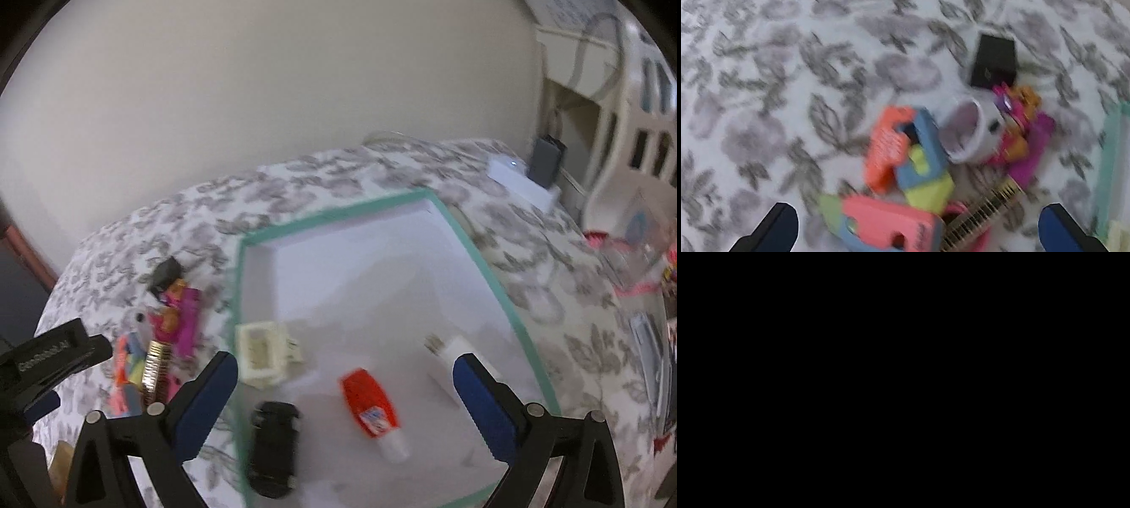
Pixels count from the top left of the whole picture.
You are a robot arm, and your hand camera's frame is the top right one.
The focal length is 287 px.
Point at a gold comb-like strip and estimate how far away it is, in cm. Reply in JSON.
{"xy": [981, 221], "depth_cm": 18.0}
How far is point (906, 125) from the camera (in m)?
0.23
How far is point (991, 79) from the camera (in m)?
0.25
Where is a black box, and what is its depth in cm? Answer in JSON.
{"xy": [993, 63], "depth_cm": 24.7}
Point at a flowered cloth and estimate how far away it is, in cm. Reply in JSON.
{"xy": [730, 93], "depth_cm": 27.0}
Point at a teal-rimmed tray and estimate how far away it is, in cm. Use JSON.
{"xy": [1111, 158], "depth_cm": 20.6}
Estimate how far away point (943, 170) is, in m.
0.20
